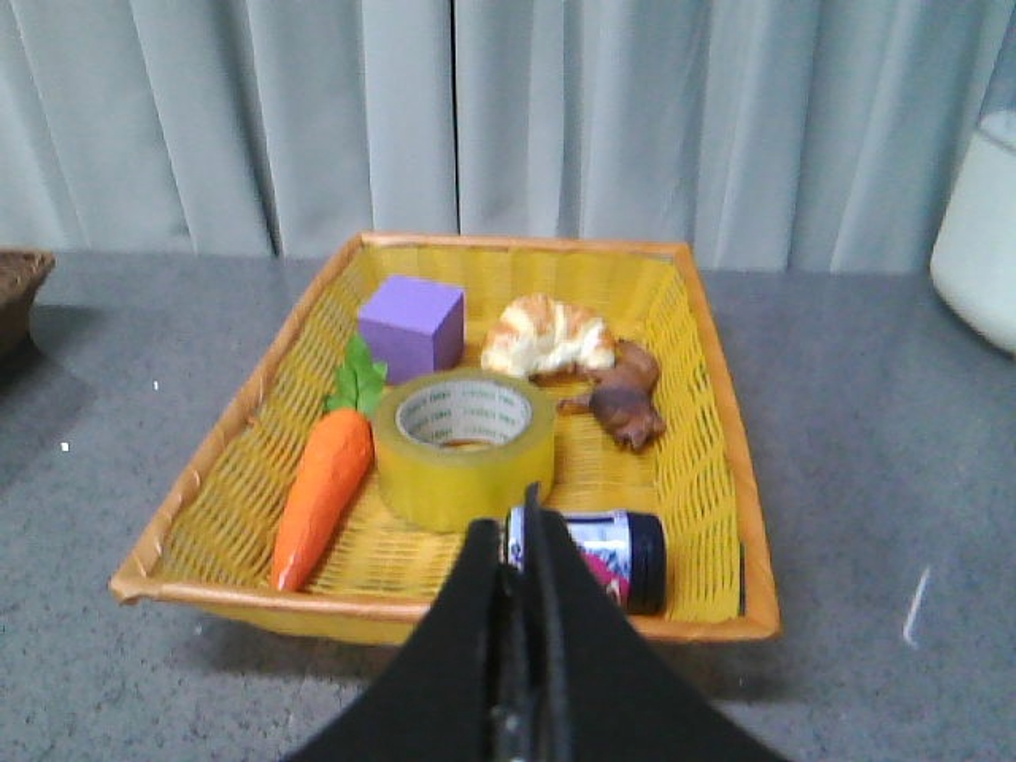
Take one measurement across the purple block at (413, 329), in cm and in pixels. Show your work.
True span ≈ 7.8 cm
Edge pixels: (359, 329), (462, 329)
Span in the image = 462 − 359 = 103 px
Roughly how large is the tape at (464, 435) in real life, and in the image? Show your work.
True span ≈ 10.2 cm
Edge pixels: (375, 450), (553, 450)
Span in the image = 553 − 375 = 178 px
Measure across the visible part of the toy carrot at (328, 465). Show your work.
True span ≈ 3.7 cm
Edge pixels: (301, 455), (360, 478)
Span in the image = √((360 − 301)² + (478 − 455)²) = 63 px
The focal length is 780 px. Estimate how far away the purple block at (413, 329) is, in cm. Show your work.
Distance = focal length × true span / span in the image = 780 × 7.8 / 103 = 59.1 cm
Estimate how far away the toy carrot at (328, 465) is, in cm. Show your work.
Distance = focal length × true span / span in the image = 780 × 3.7 / 63 = 45.8 cm
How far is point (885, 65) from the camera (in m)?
0.690
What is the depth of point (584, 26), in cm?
69.7
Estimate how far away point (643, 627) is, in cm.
32.9
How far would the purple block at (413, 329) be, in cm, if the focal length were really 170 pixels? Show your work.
Distance = focal length × true span / span in the image = 170 × 7.8 / 103 = 12.9 cm
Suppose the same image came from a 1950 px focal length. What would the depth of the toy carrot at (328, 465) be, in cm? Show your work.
Distance = focal length × true span / span in the image = 1950 × 3.7 / 63 = 114.5 cm
